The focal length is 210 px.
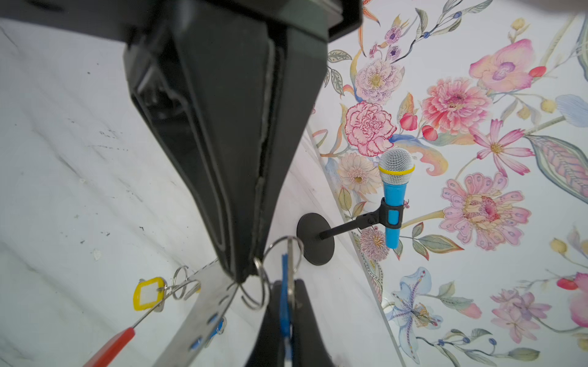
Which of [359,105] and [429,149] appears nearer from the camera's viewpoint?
[429,149]

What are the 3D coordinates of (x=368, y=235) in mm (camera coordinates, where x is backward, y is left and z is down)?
(-610, -244, 173)

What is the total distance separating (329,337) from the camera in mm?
417

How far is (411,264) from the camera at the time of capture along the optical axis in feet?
1.769

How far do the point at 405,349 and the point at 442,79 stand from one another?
2.133ft

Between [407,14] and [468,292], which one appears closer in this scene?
[468,292]

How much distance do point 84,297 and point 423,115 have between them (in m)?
0.671

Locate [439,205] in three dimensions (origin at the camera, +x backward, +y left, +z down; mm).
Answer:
(-486, -364, 72)

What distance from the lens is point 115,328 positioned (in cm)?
24.1

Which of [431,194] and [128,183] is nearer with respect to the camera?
[128,183]

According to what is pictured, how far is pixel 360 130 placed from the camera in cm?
60.1

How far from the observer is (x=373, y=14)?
54.8cm

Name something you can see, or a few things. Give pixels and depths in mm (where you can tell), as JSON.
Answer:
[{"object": "red sleeve", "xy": [111, 346]}, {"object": "blue tag", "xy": [284, 273]}, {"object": "yellow tag", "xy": [148, 294], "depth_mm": 270}]

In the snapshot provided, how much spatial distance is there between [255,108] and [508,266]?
61.1 centimetres

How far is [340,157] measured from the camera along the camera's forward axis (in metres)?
0.650

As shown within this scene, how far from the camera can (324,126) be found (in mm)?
683

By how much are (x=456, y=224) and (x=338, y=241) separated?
26.8 cm

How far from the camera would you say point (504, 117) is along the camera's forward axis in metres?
0.399
